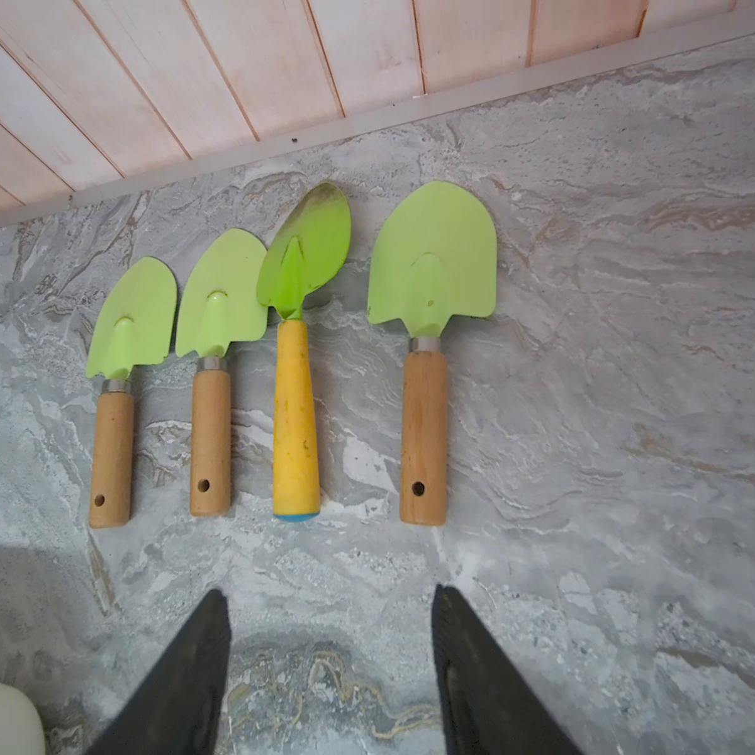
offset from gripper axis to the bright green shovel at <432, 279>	Right 5.2 centimetres / up 2.7 centimetres.
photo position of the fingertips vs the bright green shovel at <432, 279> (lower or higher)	Lower.
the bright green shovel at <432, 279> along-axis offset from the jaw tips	16.9 centimetres.
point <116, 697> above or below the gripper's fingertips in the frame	Below.
